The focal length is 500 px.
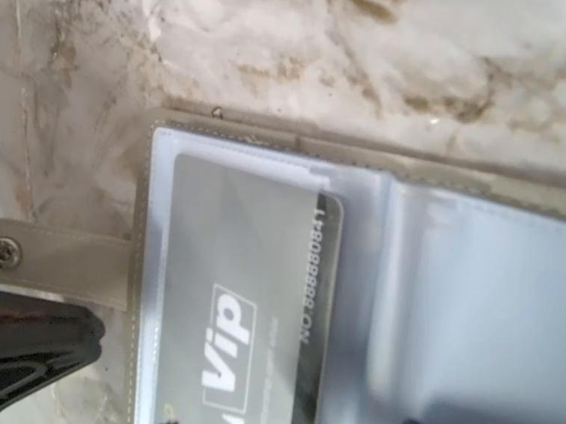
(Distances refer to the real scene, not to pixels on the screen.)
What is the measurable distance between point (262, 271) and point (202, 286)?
22 mm

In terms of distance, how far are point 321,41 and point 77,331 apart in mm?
87

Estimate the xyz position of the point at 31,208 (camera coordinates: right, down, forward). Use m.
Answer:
(-0.104, -0.002, 0.208)

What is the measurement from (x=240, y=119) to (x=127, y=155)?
0.052 meters

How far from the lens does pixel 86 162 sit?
6.99 inches

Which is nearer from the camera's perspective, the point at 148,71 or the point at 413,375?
the point at 413,375

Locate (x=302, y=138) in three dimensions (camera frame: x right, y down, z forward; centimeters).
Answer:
(0.4, -1.6, 11.6)

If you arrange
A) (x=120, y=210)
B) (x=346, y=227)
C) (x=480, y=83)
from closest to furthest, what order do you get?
(x=480, y=83) < (x=346, y=227) < (x=120, y=210)

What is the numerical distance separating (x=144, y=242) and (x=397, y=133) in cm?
9.0

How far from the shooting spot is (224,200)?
13.0 centimetres

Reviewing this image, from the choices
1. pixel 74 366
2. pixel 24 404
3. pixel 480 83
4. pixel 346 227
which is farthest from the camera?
pixel 24 404

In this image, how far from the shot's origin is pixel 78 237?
0.537ft

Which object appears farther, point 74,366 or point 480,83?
point 74,366

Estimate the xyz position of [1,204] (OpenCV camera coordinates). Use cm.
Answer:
(-12.7, -0.4, 22.7)

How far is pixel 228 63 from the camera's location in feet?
0.423

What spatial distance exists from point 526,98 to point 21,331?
0.118 meters

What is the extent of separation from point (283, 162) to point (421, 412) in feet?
0.188

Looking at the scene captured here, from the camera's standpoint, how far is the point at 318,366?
116mm

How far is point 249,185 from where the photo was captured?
0.408 feet

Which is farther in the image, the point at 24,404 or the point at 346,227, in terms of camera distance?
the point at 24,404

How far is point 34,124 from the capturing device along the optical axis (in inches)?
7.88

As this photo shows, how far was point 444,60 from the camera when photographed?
93 millimetres

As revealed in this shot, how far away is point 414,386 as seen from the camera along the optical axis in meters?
0.104
